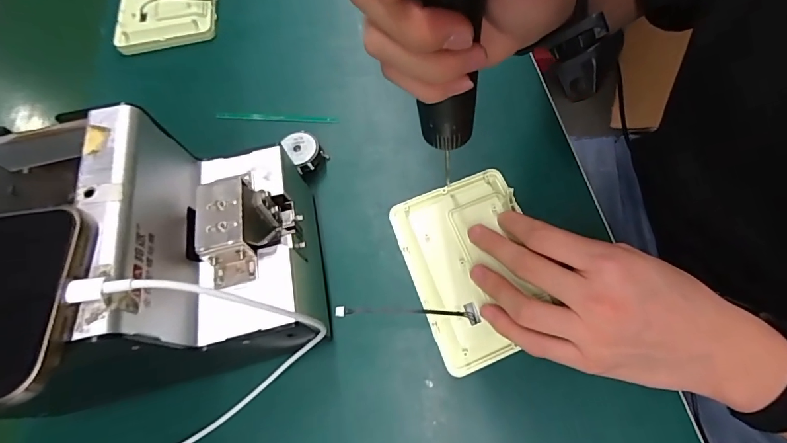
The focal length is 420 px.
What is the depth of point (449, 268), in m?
0.302
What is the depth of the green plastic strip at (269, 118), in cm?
39.9
